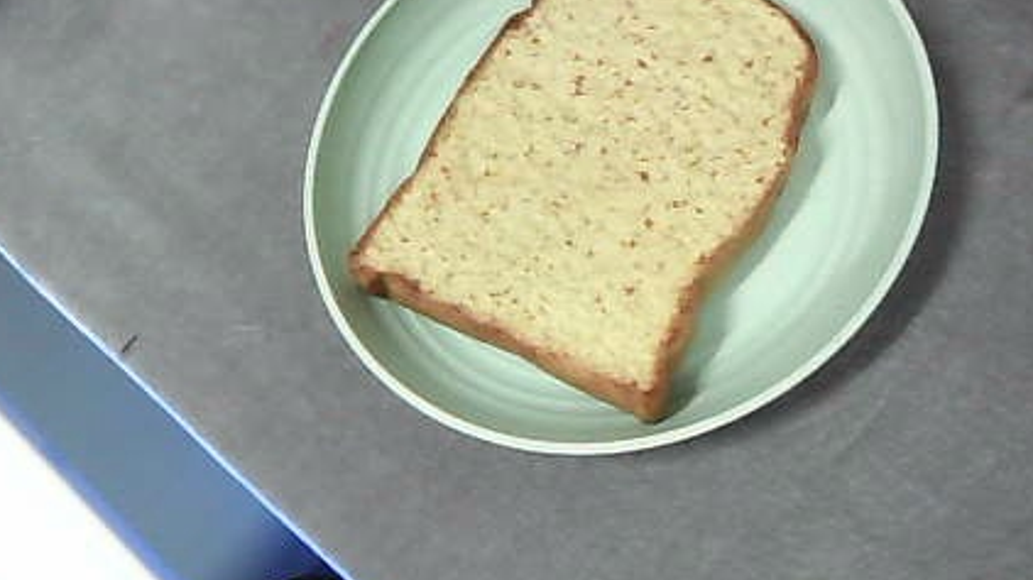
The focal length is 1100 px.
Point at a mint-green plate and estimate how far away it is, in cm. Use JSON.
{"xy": [826, 265], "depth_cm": 34.5}
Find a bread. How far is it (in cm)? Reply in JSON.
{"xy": [608, 157], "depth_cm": 36.1}
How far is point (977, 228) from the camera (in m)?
0.34
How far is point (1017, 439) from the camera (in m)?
0.32
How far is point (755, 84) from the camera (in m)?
0.35
